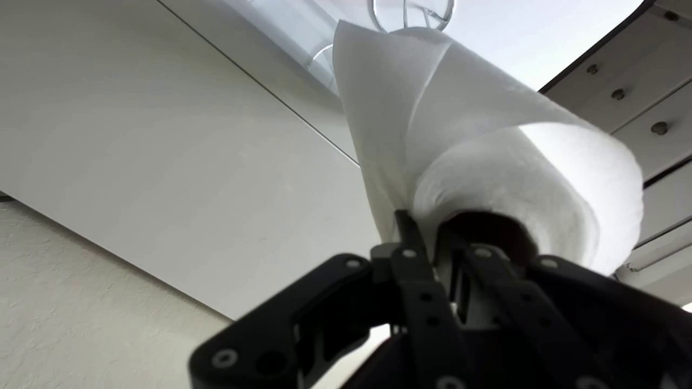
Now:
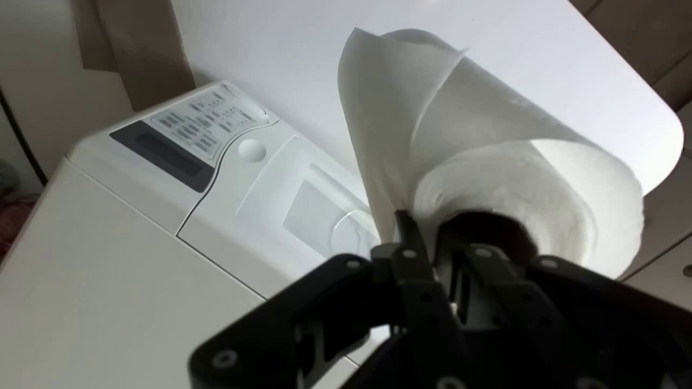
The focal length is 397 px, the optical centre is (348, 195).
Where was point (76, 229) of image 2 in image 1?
out of view
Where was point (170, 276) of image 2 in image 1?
[142, 37]
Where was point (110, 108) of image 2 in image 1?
out of view
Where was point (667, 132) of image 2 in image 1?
out of view
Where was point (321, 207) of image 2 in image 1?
[294, 19]
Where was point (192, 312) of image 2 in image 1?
[166, 77]
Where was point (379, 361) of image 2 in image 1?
on the gripper
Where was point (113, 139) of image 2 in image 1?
out of view
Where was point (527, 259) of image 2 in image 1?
on the gripper
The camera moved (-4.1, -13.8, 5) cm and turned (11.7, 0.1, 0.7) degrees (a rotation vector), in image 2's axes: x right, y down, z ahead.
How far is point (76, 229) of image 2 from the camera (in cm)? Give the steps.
Match in image 1: out of view, so can't triangulate
Depth ≈ 32.7 cm
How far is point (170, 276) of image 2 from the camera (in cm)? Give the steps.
Match in image 1: (142, 37)
Lens distortion: small
With the camera's turn undone = (142, 37) rotated by (-11.7, -0.1, -0.7) degrees = (151, 127)
Parallax in y = 127 - 276 = -149 px
Pixels from centre = 127 - 195 = -68 px
Depth = (focal length × move down - pixels from centre × move ahead) / parallax = (397 × (-13.8) - (-68) × 5) / (-149) = (-5478.6 - (-340)) / (-149) = -5138.6 / (-149) = 34.5 cm
